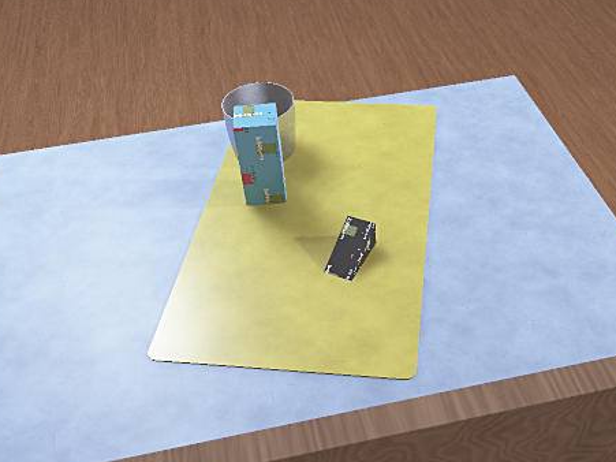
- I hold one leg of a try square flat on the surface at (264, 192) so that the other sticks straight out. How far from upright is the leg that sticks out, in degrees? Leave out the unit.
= 90
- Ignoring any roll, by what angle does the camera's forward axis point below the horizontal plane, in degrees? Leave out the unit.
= 42
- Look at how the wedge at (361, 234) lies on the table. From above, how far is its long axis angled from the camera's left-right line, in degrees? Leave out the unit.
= 63
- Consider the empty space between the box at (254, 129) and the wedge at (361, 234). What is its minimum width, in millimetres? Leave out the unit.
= 130
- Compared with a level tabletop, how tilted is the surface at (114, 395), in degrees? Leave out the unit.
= 0
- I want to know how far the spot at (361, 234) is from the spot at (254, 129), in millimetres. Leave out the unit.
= 223
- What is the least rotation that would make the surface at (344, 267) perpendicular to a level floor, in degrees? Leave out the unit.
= 65
